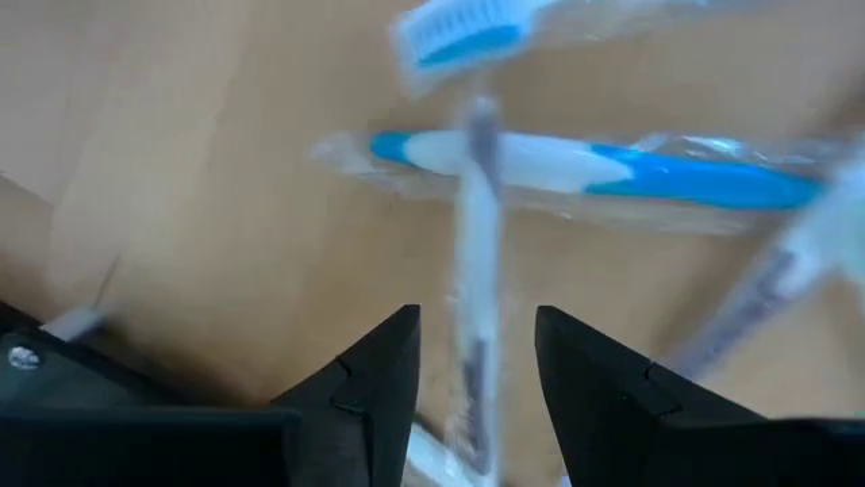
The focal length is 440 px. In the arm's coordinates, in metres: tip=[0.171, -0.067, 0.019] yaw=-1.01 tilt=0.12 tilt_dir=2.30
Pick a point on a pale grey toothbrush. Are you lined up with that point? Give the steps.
Pale grey toothbrush: at (471, 337)
Spot straight below the gripper: (479, 285)
Error right in the image ≈ -0.002 m
Error up in the image ≈ -0.016 m
Image right, in the arm's axes = (cos(yaw), sin(yaw)) = (cos(-1.01), sin(-1.01)) = (0.532, -0.847)
Image up, in the arm's axes = (-sin(yaw), cos(yaw)) = (0.847, 0.532)
Move = error right · image right + error up · image up = -0.002 · (0.532, -0.847) + (-0.016) · (0.847, 0.532) = (-0.015, -0.007) m
Target = tip + move = (0.171, -0.067) + (-0.015, -0.007) = (0.156, -0.074) m
Distance to move = √((-0.015)² + (-0.007)²) = 0.017 m
Lined up (within 0.02 m)? 0.017 < 0.02, so yes
